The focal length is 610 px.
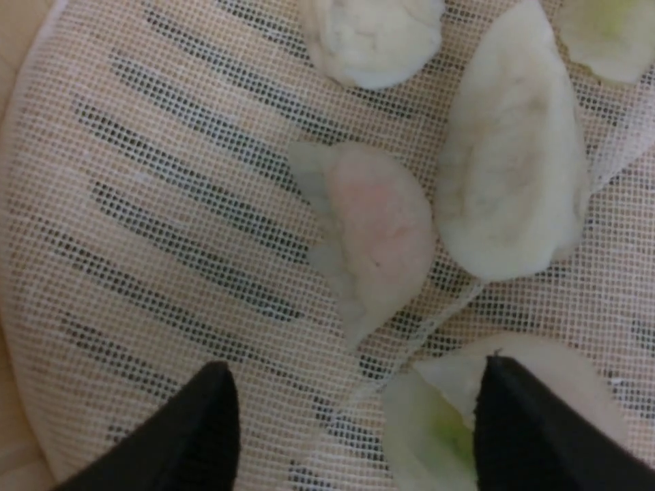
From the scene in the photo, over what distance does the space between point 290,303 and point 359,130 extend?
45 millimetres

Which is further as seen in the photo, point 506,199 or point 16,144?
point 16,144

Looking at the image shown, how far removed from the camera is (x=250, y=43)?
0.154 meters

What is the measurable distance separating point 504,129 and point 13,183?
0.372ft

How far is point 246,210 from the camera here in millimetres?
149

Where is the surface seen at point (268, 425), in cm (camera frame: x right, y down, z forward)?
(-1.4, 4.2, 14.2)

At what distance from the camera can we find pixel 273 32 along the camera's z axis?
15.5 cm

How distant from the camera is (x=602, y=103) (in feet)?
0.482

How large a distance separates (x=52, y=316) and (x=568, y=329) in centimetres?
11.9

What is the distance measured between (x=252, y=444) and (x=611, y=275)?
0.092 metres

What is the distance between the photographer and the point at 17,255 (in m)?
0.146

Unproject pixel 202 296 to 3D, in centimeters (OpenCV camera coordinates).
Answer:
(-2.9, 1.2, 14.6)

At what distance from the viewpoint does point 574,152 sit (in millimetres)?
124

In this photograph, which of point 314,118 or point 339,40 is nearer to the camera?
point 339,40

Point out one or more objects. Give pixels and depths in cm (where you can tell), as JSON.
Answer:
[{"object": "greenish dumpling", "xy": [434, 415], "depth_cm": 13.2}, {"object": "pinkish dumpling", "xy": [378, 232]}]

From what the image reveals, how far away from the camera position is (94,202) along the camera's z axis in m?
0.148

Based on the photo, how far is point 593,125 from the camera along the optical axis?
0.146m
